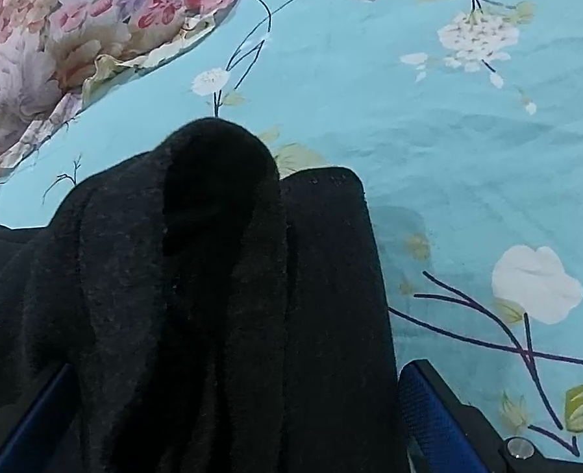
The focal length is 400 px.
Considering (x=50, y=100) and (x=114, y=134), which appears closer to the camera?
(x=114, y=134)

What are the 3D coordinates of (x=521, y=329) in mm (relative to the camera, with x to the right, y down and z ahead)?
(76, 29, 113)

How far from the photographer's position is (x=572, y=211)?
0.121m

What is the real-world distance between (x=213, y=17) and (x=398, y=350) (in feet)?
1.093

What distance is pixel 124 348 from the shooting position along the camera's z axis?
8.9cm

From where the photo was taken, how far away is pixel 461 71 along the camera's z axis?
179mm

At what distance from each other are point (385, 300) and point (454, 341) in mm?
28

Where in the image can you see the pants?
(204, 341)

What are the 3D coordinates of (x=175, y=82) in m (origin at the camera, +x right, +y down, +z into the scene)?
(-0.091, -0.127, 0.301)

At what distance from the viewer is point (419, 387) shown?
0.326 feet

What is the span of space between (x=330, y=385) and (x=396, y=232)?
0.229 feet

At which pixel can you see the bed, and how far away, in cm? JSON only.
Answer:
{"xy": [567, 146], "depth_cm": 13.2}

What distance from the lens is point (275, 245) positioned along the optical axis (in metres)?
0.115

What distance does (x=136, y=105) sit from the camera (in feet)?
1.020

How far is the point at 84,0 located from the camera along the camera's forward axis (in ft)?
1.090

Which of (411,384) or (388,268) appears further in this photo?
(388,268)

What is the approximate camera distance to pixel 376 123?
18.9cm

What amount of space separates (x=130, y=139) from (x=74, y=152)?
83 mm
